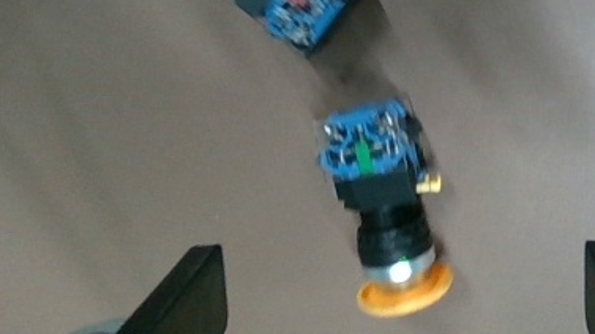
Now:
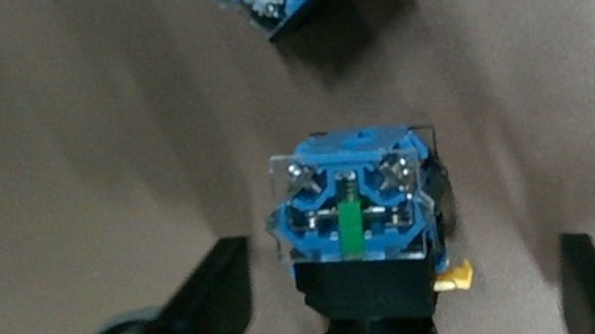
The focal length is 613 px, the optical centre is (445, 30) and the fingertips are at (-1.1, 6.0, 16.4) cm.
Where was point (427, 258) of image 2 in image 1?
[410, 171]
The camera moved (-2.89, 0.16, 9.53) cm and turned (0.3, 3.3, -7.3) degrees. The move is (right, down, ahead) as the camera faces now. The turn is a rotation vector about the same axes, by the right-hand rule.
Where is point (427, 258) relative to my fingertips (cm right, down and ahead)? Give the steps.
Match in image 1: (410, 171)
Lens distortion: small
With the camera's turn undone = (410, 171) rotated by (-0.3, -3.3, 7.3) degrees = (356, 167)
Parallax in y = 167 - 258 = -91 px
Pixels from centre = 167 - 30 = 137 px
Depth = (focal length · move down - pixels from centre · move ahead) / parallax = (613 · 0.16 - 137 · 9.53) / (-91) = (98.08 - 1305.61) / (-91) = -1207.53 / (-91) = 13.3 cm
Right of the camera = (x - centre x) · depth / focal length = (427 - 445) · 13.3 / 613 = -0.4 cm
Down from the camera = (y - centre y) · depth / focal length = (258 - 30) · 13.3 / 613 = 4.9 cm
From the fingertips = (right, down, depth) - fingertips = (-0.4, 4.9, 13.3) - (-1.1, 6.0, 16.4) = (0.7, -1.1, -3.1) cm
If I closed now, would that point be between the fingertips? maybe
